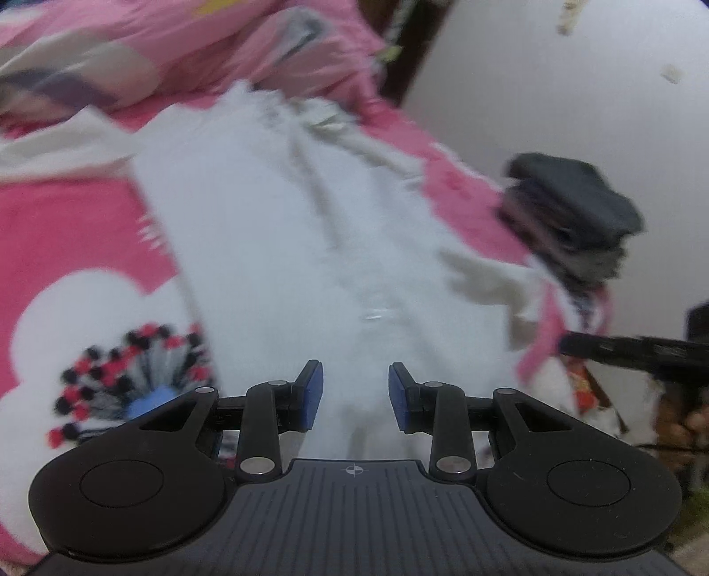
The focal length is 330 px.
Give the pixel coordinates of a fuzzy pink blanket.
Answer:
[67, 231]

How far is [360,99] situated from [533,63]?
1203 mm

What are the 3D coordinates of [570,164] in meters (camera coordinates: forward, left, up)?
(0.534, -0.435, 0.264)

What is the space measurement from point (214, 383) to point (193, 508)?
13.1 centimetres

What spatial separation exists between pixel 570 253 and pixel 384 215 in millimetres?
333

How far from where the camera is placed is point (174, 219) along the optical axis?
234 millimetres

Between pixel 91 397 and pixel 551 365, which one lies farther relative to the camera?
pixel 551 365

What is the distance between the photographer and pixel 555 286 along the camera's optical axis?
0.444 meters

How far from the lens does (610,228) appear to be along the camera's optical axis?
0.384m

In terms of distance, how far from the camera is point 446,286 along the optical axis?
0.305m

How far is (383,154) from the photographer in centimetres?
48.9

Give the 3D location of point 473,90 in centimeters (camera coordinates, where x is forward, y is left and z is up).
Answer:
(146.4, -63.2, 109.9)

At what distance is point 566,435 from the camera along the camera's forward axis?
0.063 m

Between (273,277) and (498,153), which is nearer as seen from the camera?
(273,277)

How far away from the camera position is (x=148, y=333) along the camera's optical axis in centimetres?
16.6

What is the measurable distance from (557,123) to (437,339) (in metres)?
1.455

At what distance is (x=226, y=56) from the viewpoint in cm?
46.8

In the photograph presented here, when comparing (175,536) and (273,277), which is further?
(273,277)
